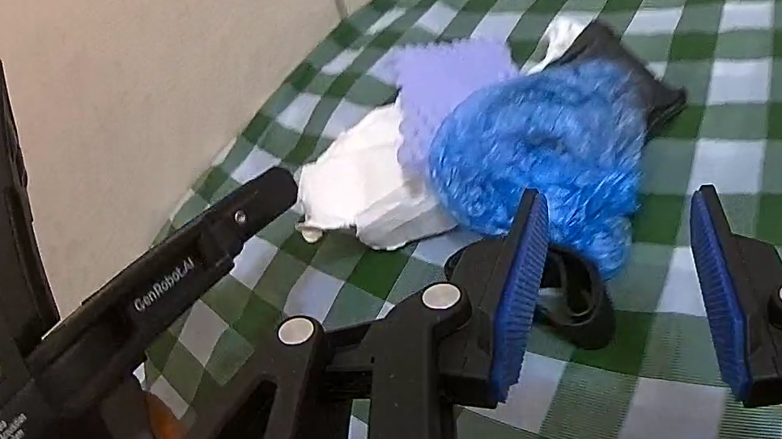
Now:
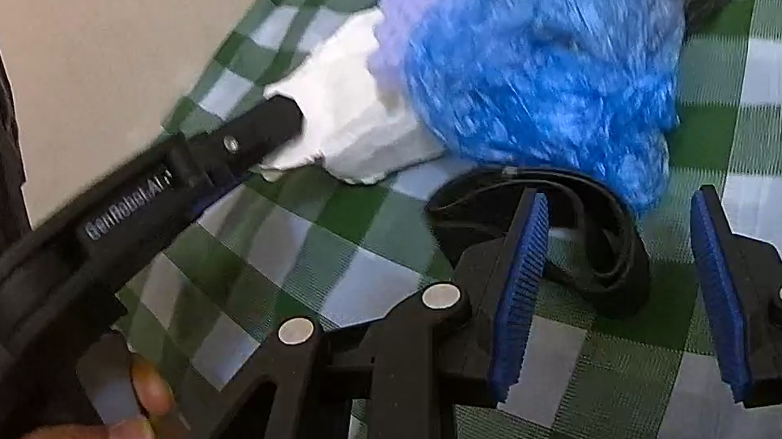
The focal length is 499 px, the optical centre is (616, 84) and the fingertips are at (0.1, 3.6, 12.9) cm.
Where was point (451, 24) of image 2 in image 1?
[463, 130]
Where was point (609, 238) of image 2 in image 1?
[583, 293]
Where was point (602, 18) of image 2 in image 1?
[581, 126]
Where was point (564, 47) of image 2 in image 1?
[551, 149]
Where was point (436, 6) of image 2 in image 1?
[452, 115]
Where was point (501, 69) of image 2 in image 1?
[503, 166]
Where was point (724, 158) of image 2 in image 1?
[673, 235]
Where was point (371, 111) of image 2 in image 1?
[397, 193]
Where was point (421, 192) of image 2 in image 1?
[436, 259]
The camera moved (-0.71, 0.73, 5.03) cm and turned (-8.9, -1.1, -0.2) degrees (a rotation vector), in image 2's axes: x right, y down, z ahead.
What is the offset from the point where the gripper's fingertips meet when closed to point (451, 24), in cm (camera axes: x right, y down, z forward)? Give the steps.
Same point in image 1: (463, 130)
Lens distortion: too large to triangulate
Depth by eye: about 15.9 cm
Right of the camera: about -5.5 cm
Down from the camera: about -2.0 cm
Offset = (right, down, depth) - fingertips = (-5.5, -2.0, 15.9) - (0.1, 3.6, 12.9) = (-5.6, -5.6, 3.0) cm
Between the fingers? no
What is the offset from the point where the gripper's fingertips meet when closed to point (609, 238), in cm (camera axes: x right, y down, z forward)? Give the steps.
Same point in image 1: (583, 293)
Lens distortion: too large to triangulate
Depth by eye: about 12.4 cm
Right of the camera: about -0.2 cm
Down from the camera: about 4.0 cm
Offset = (right, down, depth) - fingertips = (-0.2, 4.0, 12.4) - (0.1, 3.6, 12.9) = (-0.3, 0.4, -0.5) cm
Between the fingers? yes
